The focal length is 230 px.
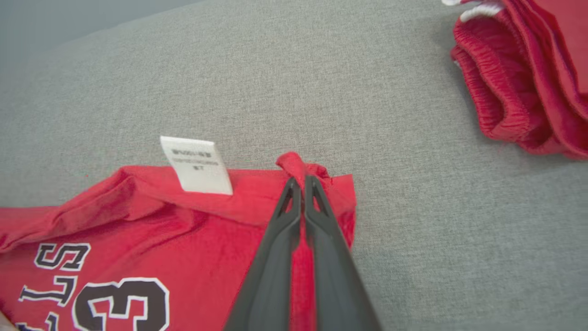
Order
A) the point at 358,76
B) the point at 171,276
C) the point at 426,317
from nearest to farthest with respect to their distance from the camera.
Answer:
the point at 426,317
the point at 171,276
the point at 358,76

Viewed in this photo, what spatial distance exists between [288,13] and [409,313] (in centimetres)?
28.9

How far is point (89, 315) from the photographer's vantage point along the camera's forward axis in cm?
16.5

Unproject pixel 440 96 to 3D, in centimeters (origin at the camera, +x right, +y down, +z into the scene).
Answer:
(11.7, -5.5, 17.8)

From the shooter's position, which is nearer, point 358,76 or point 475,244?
point 475,244

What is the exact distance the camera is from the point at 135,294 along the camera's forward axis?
16.5 centimetres

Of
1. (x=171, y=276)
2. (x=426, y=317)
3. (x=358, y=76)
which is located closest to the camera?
(x=426, y=317)

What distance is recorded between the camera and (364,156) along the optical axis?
0.560 ft

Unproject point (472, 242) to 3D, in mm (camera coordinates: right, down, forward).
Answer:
(117, 50, 144)

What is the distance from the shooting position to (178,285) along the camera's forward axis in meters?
0.16

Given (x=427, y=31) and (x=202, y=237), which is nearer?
(x=202, y=237)

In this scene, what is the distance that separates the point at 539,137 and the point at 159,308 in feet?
0.94

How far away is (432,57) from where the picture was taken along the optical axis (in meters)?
0.19

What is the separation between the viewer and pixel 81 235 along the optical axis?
180mm

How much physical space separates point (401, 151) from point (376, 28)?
0.13m

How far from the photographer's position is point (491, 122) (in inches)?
6.02

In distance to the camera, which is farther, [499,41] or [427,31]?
[427,31]

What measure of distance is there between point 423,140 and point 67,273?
30.4cm

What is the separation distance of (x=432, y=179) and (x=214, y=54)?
0.23 meters

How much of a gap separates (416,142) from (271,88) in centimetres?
12.9

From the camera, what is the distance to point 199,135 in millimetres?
199

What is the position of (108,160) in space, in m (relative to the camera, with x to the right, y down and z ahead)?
(-0.173, -0.005, 0.208)

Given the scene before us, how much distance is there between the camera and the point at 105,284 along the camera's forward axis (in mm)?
170
